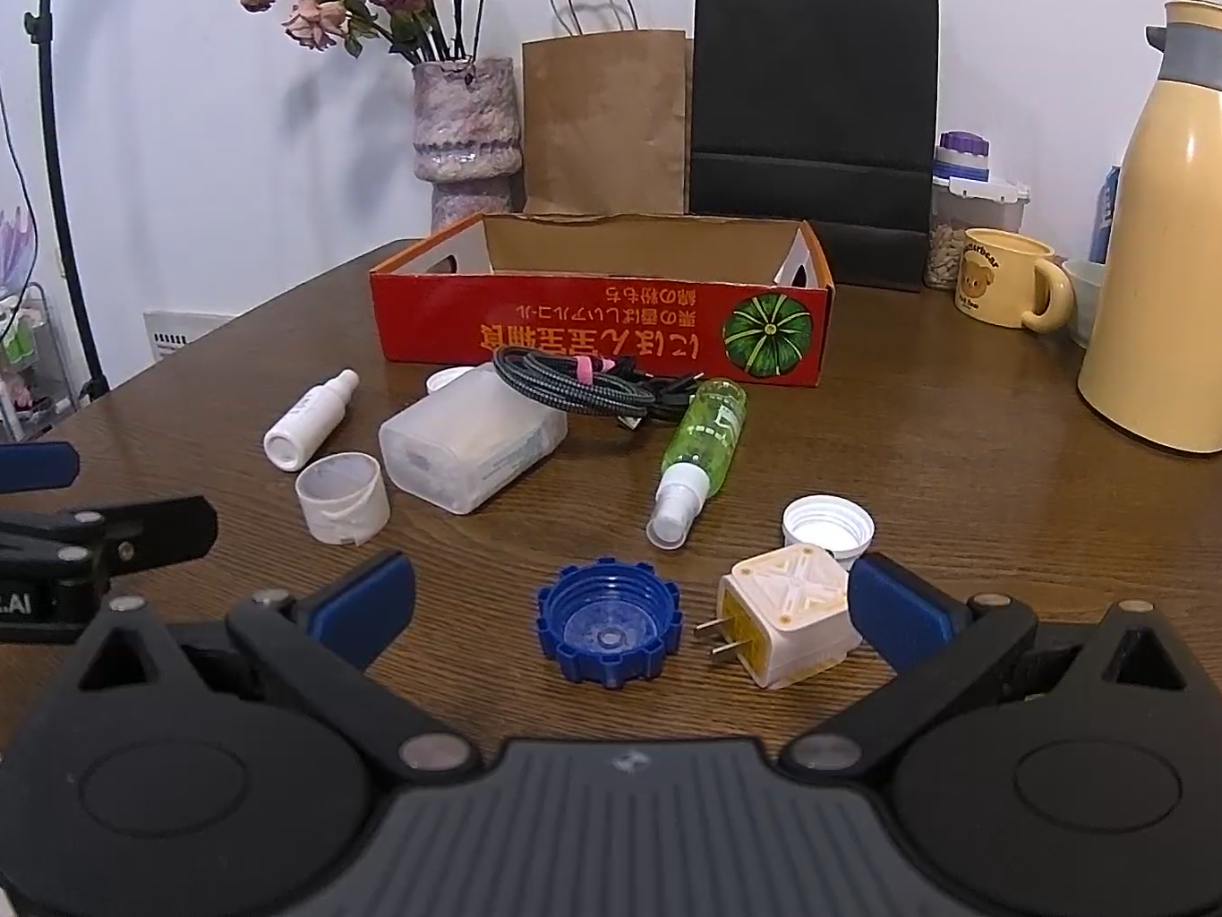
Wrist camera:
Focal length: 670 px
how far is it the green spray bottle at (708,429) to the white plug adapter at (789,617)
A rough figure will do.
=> Straight line: 5 inches.
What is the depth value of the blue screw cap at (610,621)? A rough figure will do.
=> It's roughly 9 inches from the lens.
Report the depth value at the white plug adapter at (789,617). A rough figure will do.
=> I'd say 8 inches.
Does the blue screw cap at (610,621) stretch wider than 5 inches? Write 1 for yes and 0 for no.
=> 0
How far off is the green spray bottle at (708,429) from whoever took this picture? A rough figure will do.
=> About 13 inches.
